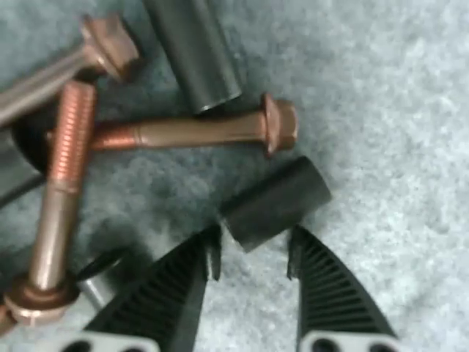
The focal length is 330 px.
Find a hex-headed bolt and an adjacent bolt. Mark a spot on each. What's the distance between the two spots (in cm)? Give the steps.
Hex-headed bolt: at (271, 126), depth ≈ 9.6 cm
Adjacent bolt: at (38, 298), depth ≈ 9.8 cm
Gap in the image plane ≈ 8.6 cm
Depth gap = 9.8 - 9.6 = 0.2 cm
Distance = √(gap in the image plane² + depth gap²) = √(8.6² + 0.2²) = 8.6 cm
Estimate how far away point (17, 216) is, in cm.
10.5
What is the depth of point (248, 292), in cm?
12.2
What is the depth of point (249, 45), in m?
0.105
